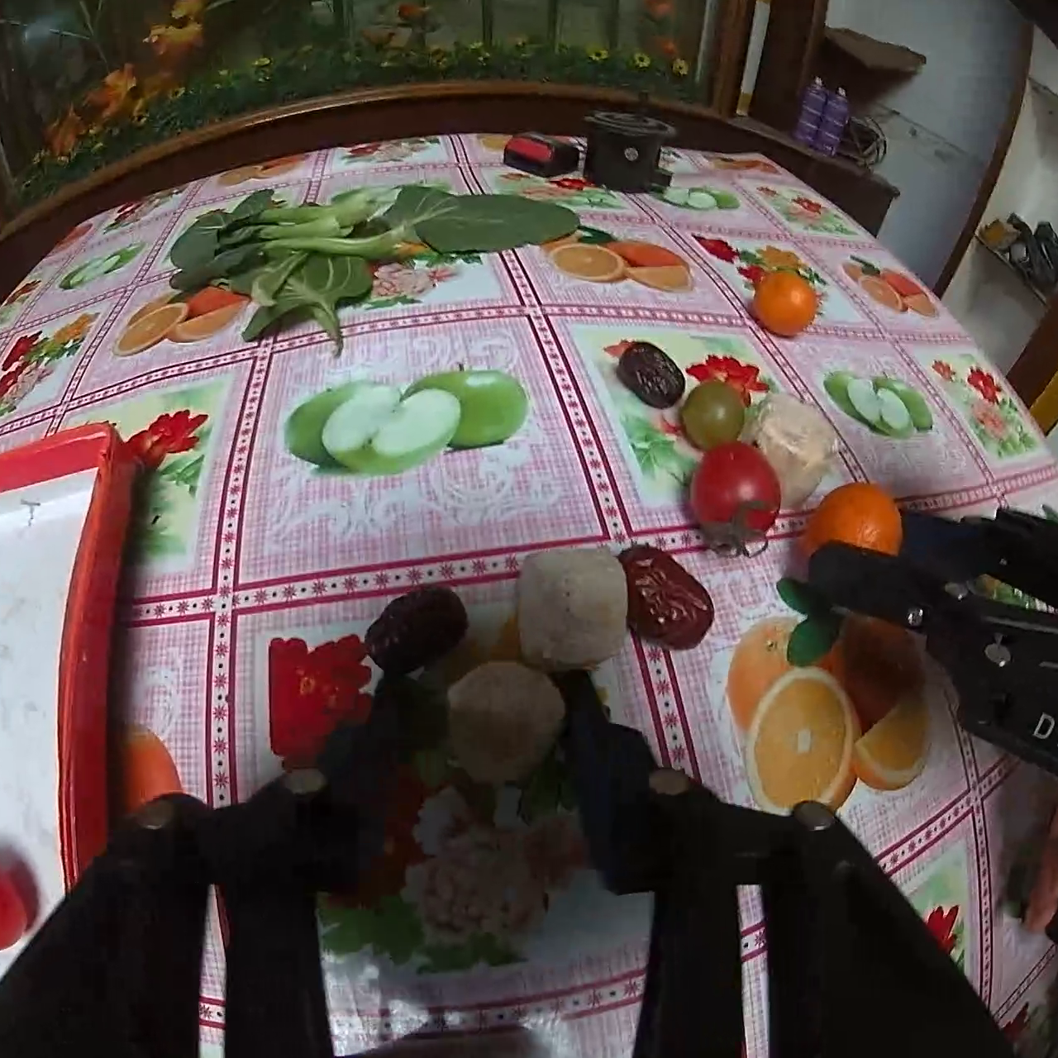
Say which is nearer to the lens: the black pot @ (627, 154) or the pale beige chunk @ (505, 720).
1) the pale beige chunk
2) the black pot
1) the pale beige chunk

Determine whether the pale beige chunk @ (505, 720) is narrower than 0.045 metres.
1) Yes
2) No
1) Yes

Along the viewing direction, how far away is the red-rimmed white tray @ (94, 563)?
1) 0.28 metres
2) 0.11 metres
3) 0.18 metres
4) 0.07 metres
2) 0.11 metres

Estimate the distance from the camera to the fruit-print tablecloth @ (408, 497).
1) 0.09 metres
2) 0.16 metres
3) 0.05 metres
2) 0.16 metres

